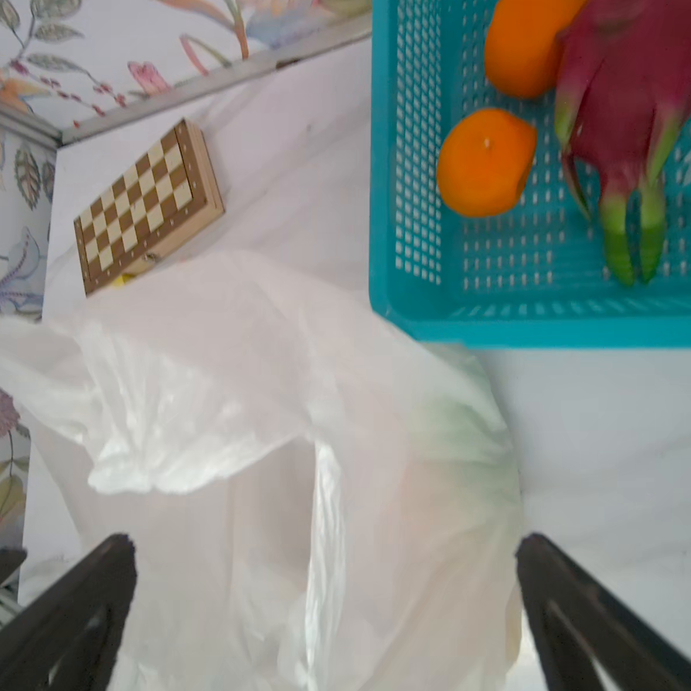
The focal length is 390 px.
> Would a gripper nudging the dragon fruit @ (626, 91) straight to the image's closest side edge push it left or right?
Options: right | left
right
> Which answer, left or right, is the mistaken side of the gripper where the dragon fruit @ (626, 91) sits in the camera view?
Options: left | right
left
